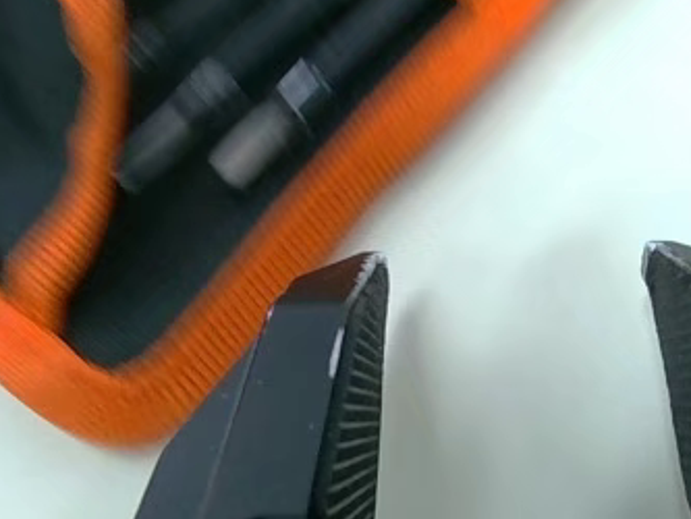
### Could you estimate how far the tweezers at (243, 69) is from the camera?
12.5 centimetres

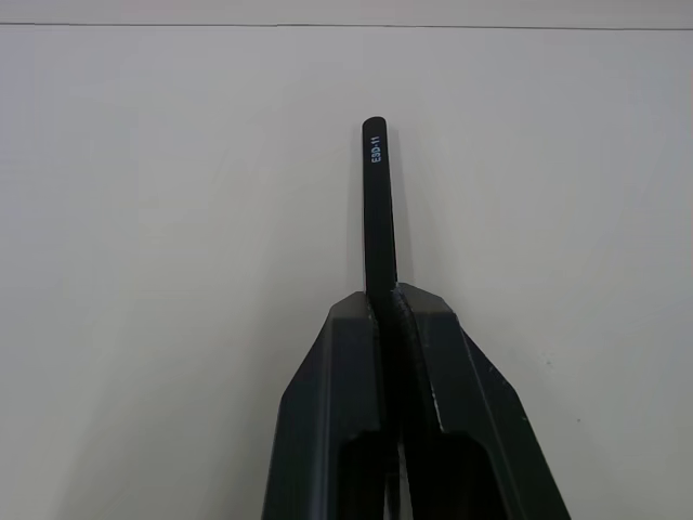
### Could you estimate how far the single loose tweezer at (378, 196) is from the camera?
11.2 centimetres

